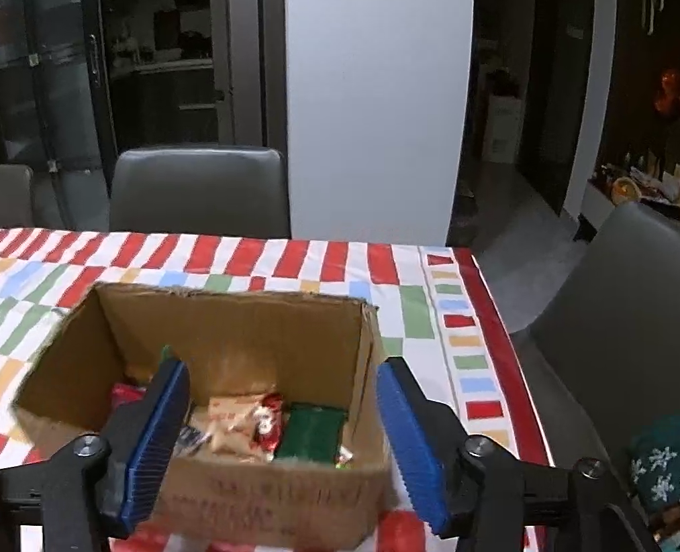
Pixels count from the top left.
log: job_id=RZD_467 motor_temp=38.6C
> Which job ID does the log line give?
The job ID is RZD_467.
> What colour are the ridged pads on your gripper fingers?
The ridged pads are blue.
> How far does the open cardboard box at (262, 508) lie from the point of view of this shot, in centimeters? Tell me briefly.
21.7 centimetres from the camera.
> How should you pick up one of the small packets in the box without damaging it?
Grip it gently by its edges.
> From the spot at pixel (273, 157), how far is the open cardboard box at (262, 508), in centimeters? Tell me briefly.
Roughly 64.7 centimetres in a straight line.
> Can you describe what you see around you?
An open container holding several small packaged items sits on a table with a colourful patterned cloth, and my two gripper fingers reach in front of it. Dark chairs stand around the table. Behind them are a pale wall panel, glass-panelled doors and a dim passage.
